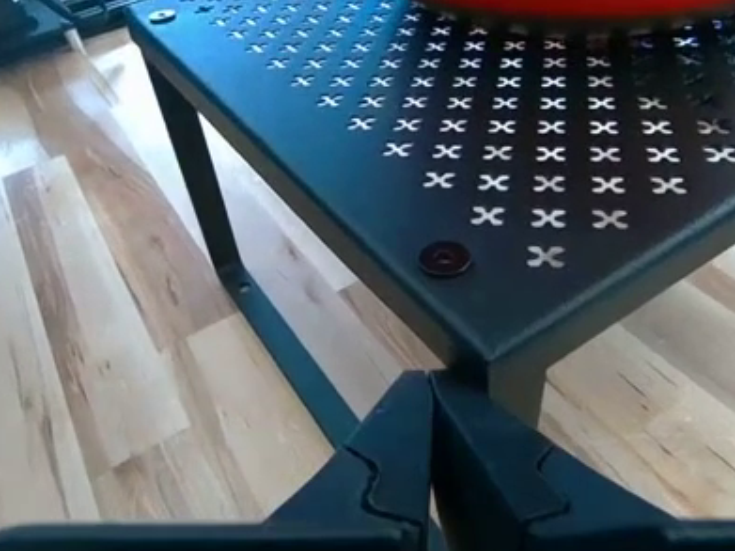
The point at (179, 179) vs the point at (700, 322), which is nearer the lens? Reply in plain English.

The nearer one is the point at (700, 322).

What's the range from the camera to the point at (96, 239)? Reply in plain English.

Estimated at 358 mm.

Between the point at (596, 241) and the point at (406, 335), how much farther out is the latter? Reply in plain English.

By about 165 mm.

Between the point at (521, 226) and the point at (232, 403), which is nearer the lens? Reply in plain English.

It looks like the point at (521, 226) is nearer.

